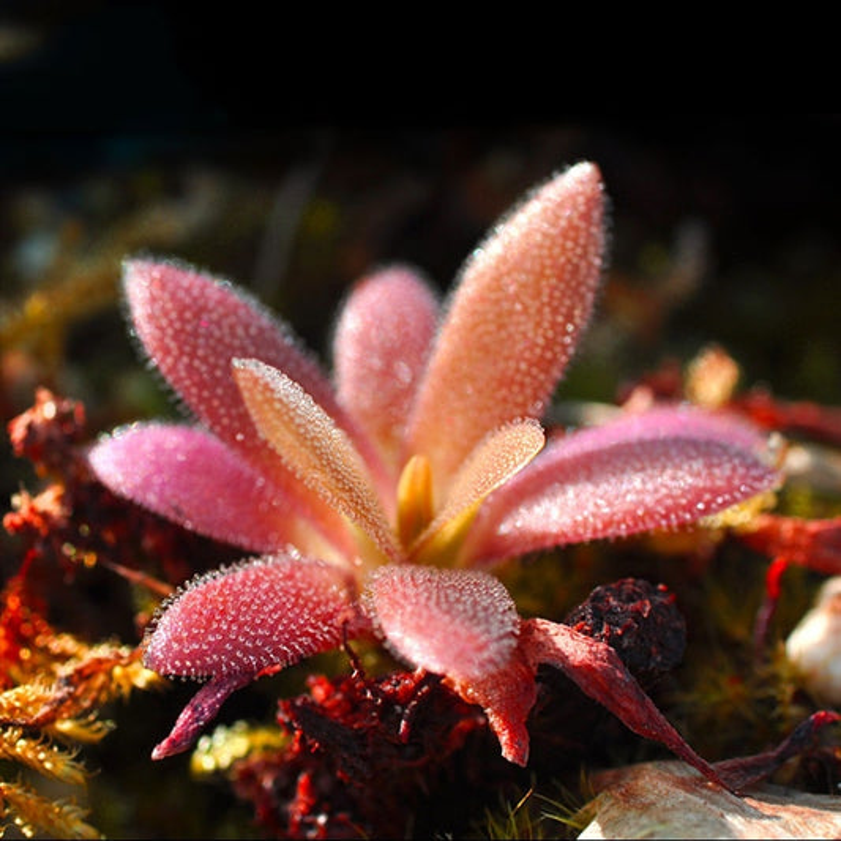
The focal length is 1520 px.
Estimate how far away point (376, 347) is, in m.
0.08
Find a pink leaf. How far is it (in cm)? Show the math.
Location: (512, 319)
Edge pixels: (436, 489), (594, 168)
Size in pixels = √((594 - 436)² + (489 - 168)²) = 358 px
True size ≈ 1.7 cm
Distance from the camera = focal length · true size / size in pixels = 1520 · 1.7 / 358 = 7.2 cm
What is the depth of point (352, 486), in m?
0.06
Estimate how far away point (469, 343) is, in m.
0.07
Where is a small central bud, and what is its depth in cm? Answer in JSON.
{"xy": [414, 499], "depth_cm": 6.9}
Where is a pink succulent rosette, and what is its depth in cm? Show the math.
Location: (407, 470)
Edge pixels: (114, 489), (762, 442)
Size in pixels = √((762 - 114)² + (489 - 442)²) = 650 px
True size ≈ 3.0 cm
Distance from the camera = focal length · true size / size in pixels = 1520 · 3.0 / 650 = 7.0 cm
